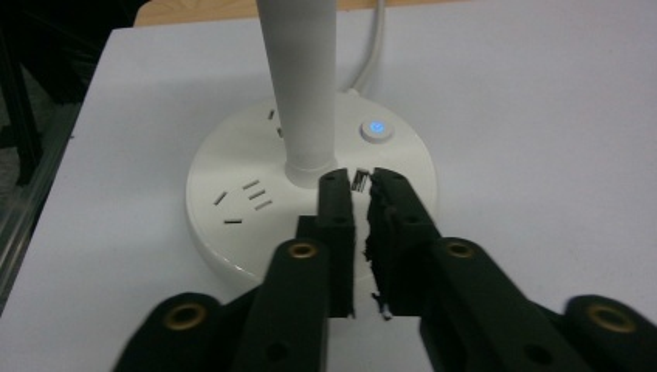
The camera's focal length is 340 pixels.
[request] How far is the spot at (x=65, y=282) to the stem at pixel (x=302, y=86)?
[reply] 14.8 centimeters
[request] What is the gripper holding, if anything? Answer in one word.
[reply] Nothing
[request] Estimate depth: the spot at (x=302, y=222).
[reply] 8.8 centimeters
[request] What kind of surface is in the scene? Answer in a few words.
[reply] A white tabletop
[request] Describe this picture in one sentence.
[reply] A black robot gripper points toward a white device with a round base, an upright column, several slots and a glowing blue button.
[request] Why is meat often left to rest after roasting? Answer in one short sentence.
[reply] Resting helps the meat keep its juices when it is cut.
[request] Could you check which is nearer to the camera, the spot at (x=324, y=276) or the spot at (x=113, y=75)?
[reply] the spot at (x=324, y=276)
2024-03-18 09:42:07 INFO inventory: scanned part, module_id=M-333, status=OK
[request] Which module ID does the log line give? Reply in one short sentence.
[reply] The module ID is M-333.
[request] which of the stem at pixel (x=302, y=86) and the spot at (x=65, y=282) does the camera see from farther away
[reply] the spot at (x=65, y=282)
